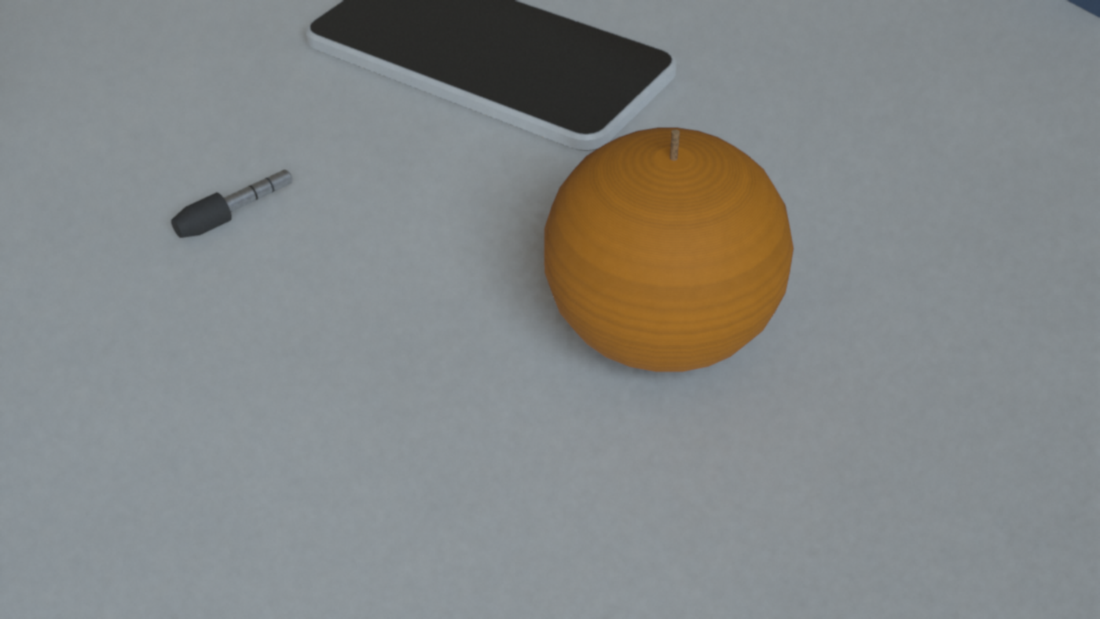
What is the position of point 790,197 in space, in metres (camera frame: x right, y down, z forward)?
(0.095, -0.044, 0.537)

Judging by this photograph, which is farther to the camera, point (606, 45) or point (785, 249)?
point (606, 45)

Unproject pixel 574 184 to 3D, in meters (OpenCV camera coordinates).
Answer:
(0.008, -0.041, 0.439)

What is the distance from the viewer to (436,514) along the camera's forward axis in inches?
16.66

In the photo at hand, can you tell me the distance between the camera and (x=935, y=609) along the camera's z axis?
1.303ft

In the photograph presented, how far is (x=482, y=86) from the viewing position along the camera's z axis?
1.901 ft

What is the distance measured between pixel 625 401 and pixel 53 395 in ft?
0.639

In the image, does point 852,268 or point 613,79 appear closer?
point 852,268

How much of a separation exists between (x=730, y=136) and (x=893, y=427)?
0.167 metres

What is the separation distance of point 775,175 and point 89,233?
0.890 feet

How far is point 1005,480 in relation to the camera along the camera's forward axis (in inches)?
17.01

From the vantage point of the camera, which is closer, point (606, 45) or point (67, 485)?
point (67, 485)

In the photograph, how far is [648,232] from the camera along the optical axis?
416 millimetres

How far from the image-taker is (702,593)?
401 mm

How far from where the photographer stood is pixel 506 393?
0.460 metres

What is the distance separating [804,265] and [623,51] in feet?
0.485

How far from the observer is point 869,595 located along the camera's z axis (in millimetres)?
401
